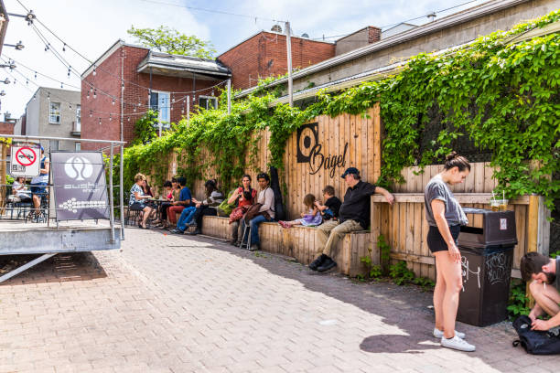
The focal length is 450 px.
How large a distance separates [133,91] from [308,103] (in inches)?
615

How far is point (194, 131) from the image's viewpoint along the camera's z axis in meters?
14.9

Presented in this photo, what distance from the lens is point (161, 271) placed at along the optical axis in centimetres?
728

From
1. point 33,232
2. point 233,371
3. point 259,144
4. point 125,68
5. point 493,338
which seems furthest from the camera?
point 125,68

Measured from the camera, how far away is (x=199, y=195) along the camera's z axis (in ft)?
47.8

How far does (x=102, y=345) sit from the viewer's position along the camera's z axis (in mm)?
4160

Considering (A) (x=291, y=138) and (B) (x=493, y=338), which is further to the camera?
(A) (x=291, y=138)

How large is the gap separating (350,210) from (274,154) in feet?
10.3

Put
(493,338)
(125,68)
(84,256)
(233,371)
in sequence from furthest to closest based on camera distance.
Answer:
(125,68) > (84,256) > (493,338) > (233,371)

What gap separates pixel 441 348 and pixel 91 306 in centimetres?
393

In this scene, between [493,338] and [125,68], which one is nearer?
[493,338]

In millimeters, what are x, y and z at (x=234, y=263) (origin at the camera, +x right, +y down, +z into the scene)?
(-828, 1413, 8156)

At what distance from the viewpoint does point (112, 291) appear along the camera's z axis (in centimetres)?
601

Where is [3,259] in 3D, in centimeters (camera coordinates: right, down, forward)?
(-490, 129, 791)

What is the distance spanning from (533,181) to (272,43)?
18.0 metres

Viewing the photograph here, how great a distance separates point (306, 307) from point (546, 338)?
8.38 feet

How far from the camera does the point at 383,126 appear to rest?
291 inches

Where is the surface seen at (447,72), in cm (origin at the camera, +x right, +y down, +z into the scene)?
(231, -157, 614)

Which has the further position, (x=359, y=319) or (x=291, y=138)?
(x=291, y=138)

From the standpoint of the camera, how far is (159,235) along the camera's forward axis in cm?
1209

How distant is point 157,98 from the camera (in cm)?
2452

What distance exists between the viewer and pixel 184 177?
14.2 metres

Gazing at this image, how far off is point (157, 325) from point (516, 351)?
3543 millimetres
